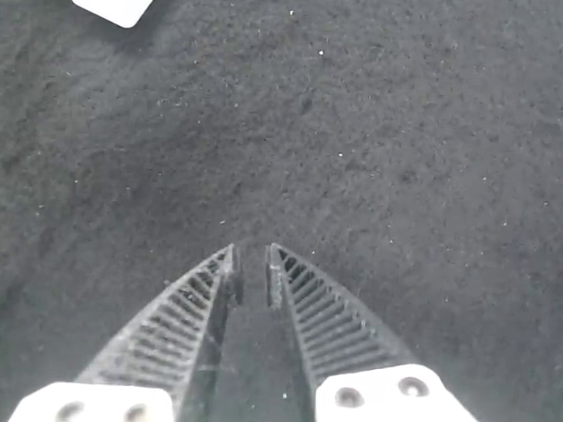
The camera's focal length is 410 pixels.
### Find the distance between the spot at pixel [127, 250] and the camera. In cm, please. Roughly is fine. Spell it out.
Fifteen centimetres

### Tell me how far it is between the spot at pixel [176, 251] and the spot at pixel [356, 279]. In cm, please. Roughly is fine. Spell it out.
Seven centimetres

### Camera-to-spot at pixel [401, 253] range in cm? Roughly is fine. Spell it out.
Sixteen centimetres

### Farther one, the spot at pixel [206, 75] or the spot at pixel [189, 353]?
The spot at pixel [206, 75]

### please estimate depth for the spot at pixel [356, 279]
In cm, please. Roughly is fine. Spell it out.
Fifteen centimetres

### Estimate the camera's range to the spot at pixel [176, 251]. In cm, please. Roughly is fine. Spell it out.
Fifteen centimetres

